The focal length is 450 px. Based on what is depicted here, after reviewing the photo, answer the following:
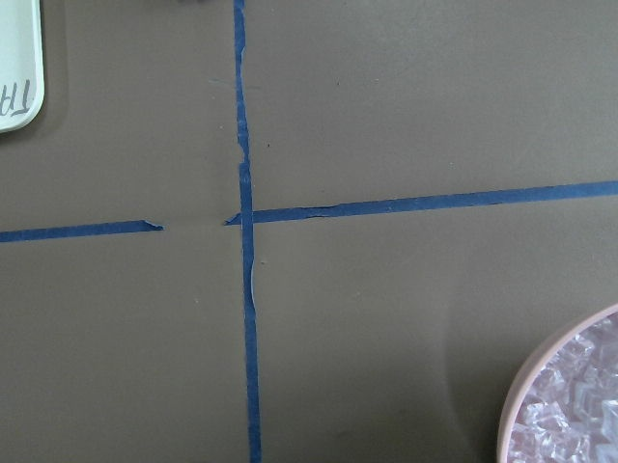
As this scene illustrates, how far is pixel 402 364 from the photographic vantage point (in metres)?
0.337

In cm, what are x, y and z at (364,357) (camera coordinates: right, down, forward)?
(4.2, 9.8, 34.2)

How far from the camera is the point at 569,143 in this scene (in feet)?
1.067

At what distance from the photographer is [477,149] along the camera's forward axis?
13.25 inches

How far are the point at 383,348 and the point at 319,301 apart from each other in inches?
2.39

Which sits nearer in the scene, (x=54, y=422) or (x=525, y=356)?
(x=525, y=356)

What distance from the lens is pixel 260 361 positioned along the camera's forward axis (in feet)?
1.168

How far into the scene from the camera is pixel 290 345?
35.3 centimetres

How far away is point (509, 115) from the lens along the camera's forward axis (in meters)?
0.334

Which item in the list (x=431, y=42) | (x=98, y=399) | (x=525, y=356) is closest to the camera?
(x=525, y=356)

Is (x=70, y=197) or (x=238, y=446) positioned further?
(x=70, y=197)

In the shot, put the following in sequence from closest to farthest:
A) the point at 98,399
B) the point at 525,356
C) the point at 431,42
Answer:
the point at 525,356 < the point at 431,42 < the point at 98,399

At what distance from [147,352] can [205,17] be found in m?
0.289

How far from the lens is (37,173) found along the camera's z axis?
0.403 m

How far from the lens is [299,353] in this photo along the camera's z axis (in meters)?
0.351

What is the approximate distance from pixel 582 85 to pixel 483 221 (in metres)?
0.122

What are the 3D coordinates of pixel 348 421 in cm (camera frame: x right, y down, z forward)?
(2.9, 14.6, 34.1)

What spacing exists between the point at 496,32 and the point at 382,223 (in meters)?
0.169

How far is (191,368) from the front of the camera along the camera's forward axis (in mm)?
365

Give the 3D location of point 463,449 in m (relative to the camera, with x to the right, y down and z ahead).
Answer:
(0.112, 0.160, 0.324)

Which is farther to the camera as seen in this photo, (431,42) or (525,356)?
(431,42)

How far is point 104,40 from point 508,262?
1.278ft

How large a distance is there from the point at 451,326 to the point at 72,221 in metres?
0.330
